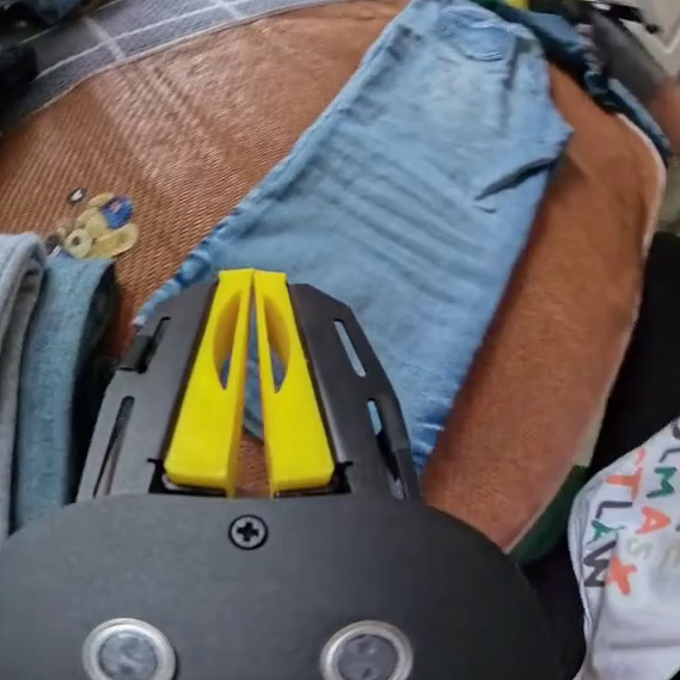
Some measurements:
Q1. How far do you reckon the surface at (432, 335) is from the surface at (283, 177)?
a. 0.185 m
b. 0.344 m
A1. a

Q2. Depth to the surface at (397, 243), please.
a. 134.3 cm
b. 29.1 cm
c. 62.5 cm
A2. b

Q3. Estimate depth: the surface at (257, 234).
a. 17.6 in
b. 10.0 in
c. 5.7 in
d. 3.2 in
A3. b

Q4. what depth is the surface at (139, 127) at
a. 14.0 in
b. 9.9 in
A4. b

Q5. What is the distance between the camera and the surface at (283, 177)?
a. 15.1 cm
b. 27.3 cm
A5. b

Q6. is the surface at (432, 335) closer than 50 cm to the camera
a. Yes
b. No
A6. a

